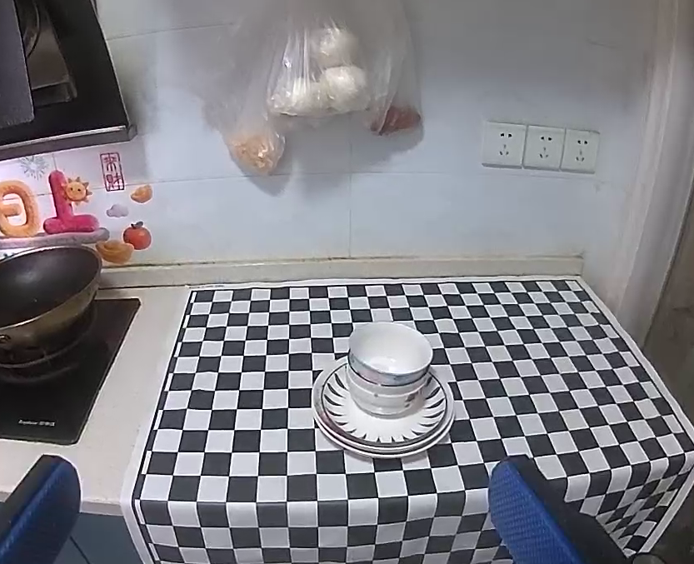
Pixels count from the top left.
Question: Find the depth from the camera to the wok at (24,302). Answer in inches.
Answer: around 30.5 in

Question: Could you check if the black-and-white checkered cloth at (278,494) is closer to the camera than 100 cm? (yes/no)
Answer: yes

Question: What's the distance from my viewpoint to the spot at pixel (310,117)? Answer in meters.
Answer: around 0.742 m

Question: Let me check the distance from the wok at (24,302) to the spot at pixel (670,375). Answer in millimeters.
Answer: around 1231 mm

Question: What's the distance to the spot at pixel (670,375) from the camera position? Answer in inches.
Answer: around 34.0 in

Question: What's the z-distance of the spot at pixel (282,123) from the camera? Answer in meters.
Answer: around 0.815 m

